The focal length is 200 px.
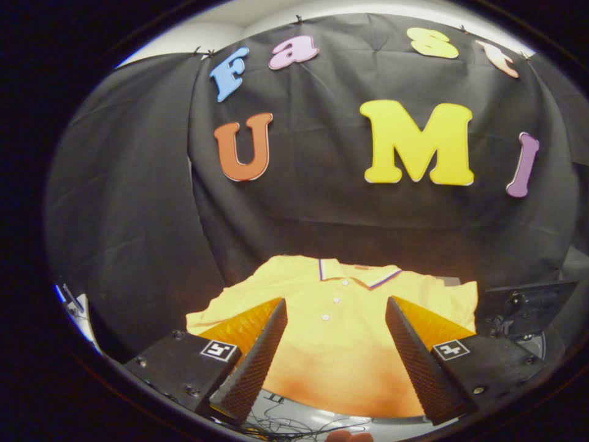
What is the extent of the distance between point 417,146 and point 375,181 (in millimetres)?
190

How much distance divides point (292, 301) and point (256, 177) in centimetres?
60.8

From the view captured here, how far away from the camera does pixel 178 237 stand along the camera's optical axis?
2.541 feet

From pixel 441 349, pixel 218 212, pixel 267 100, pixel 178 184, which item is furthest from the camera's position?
pixel 218 212

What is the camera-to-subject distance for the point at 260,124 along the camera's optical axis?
2.210ft

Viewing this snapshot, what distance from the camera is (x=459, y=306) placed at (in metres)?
0.177

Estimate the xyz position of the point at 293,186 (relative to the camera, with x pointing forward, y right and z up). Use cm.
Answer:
(71.3, -0.6, 14.1)

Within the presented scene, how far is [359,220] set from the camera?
0.659 metres

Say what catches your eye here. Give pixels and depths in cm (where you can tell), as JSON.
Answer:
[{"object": "raised flat panel", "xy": [523, 307]}, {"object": "yellow polo shirt", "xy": [339, 332], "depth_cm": 20.0}]

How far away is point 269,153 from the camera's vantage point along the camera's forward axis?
702 millimetres

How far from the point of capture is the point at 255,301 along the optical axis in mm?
275

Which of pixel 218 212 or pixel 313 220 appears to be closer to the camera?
pixel 313 220

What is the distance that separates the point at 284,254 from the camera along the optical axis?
850 millimetres

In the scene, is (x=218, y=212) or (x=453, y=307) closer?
(x=453, y=307)

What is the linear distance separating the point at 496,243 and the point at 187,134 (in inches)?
58.29

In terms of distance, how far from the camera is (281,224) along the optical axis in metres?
0.802

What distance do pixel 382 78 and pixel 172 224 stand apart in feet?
3.354

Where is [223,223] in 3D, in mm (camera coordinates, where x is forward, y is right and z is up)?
(922, -352, -11)
